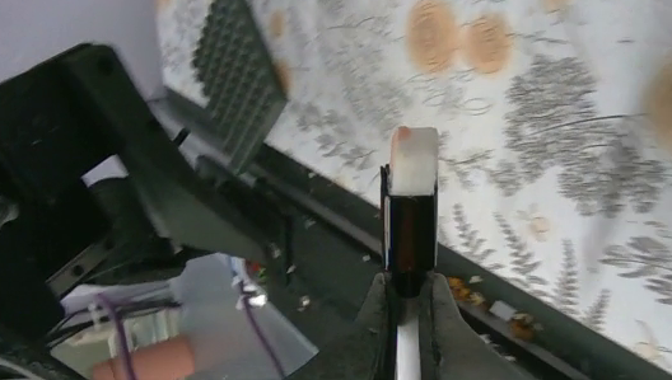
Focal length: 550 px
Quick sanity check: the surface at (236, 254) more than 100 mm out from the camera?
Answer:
yes
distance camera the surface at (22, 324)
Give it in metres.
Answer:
It's roughly 0.252 m from the lens.
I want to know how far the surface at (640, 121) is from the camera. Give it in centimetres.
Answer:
20.2 cm from the camera.
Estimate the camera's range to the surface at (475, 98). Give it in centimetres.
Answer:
27.5 cm.
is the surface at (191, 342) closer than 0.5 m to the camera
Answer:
no
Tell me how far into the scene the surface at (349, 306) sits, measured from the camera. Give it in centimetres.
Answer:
Roughly 42.1 cm from the viewpoint.
